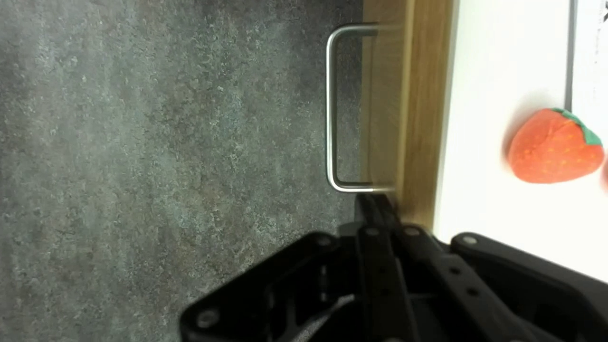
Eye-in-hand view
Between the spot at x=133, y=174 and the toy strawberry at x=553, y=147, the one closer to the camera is the toy strawberry at x=553, y=147.
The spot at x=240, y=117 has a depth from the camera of 105.0 cm.
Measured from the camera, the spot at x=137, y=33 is 98.6 cm away.
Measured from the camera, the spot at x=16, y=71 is 104.1 cm away.
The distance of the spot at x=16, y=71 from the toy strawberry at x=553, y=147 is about 133.6 cm.
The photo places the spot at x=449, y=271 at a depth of 9.7 cm.
